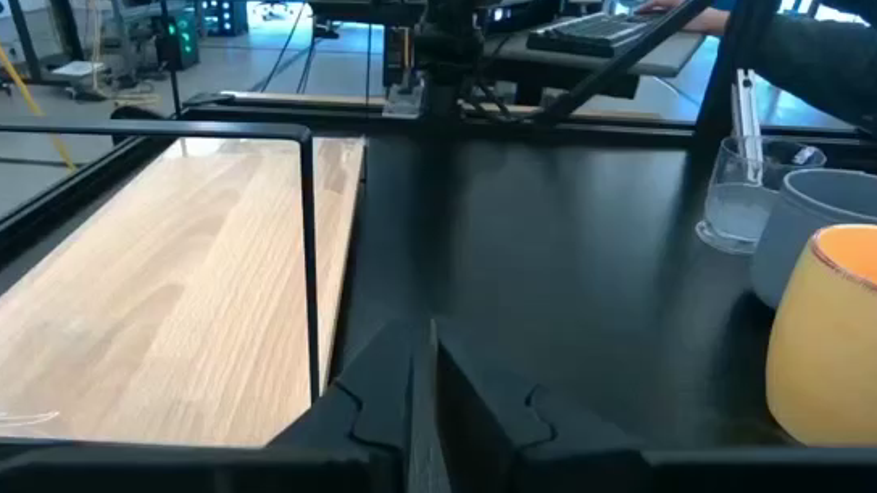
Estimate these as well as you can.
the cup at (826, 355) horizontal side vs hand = right
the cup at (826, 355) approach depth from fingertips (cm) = 12
